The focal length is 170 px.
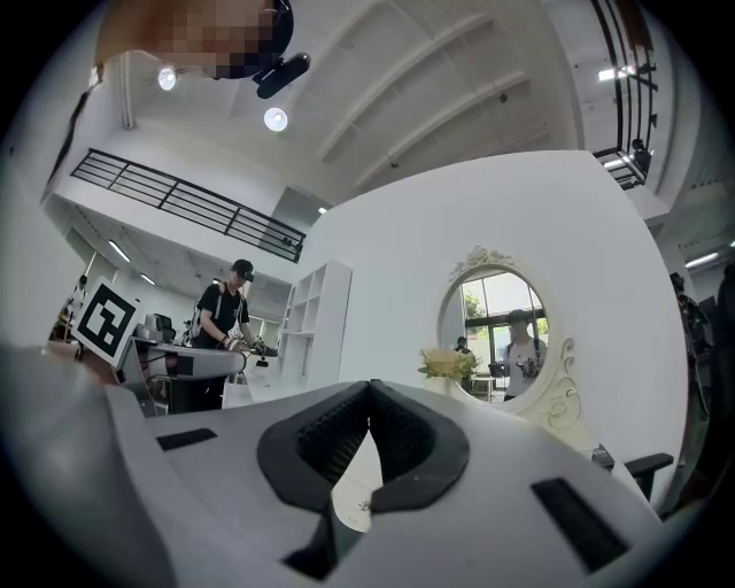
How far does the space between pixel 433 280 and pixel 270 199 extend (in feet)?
14.637

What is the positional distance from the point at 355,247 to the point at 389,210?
1.628 feet

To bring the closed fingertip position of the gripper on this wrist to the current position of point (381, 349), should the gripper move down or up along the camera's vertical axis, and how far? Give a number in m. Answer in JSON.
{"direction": "down", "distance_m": 0.291}

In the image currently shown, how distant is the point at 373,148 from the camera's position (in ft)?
12.976

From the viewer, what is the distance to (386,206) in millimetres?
1539

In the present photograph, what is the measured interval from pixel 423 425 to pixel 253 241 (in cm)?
408.8

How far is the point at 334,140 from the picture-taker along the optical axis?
3737mm

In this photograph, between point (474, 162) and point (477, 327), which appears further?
point (474, 162)

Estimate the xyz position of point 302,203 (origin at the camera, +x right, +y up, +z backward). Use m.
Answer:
(-1.874, 2.597, -4.464)

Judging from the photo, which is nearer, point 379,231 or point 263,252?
point 379,231

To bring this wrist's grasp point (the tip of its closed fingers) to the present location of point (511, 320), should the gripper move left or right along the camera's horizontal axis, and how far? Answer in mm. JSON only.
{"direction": "right", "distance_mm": 591}

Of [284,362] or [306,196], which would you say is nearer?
[284,362]

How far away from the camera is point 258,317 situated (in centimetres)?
398.8

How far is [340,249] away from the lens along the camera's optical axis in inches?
77.98

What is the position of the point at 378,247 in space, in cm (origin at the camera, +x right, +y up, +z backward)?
(8.5, 39.3, -141.6)

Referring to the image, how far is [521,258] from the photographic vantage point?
591 millimetres

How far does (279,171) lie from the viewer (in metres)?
3.732

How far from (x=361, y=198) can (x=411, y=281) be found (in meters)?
1.589

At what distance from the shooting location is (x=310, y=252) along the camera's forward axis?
291.3 cm

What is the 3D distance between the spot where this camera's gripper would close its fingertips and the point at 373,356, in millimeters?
1040

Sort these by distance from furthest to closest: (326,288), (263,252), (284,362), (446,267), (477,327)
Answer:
(263,252) > (284,362) > (326,288) > (446,267) > (477,327)

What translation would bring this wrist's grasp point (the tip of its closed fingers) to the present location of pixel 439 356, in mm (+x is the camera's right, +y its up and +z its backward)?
(276, -182, -506)

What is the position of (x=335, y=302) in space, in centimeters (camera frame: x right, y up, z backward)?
(-26.8, -6.6, -142.2)

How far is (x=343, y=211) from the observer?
7.665 feet

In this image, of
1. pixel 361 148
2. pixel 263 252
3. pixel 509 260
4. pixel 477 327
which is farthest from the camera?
pixel 361 148

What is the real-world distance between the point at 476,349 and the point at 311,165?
5.776 m

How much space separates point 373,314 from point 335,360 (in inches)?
19.16
